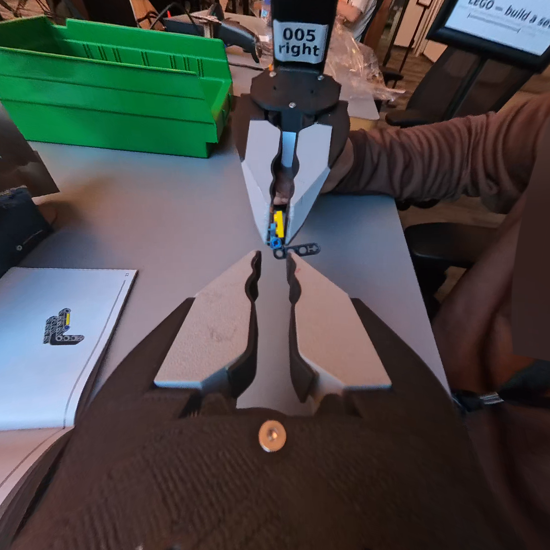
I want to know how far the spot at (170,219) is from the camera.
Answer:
About 25.7 centimetres from the camera.
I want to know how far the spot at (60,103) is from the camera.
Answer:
About 28.4 centimetres from the camera.
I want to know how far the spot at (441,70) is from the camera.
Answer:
About 93.6 centimetres from the camera.
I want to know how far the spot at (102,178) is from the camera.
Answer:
About 29.0 centimetres from the camera.
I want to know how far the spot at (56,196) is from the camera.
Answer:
About 26.1 centimetres from the camera.
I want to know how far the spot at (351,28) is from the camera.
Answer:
About 199.4 centimetres from the camera.
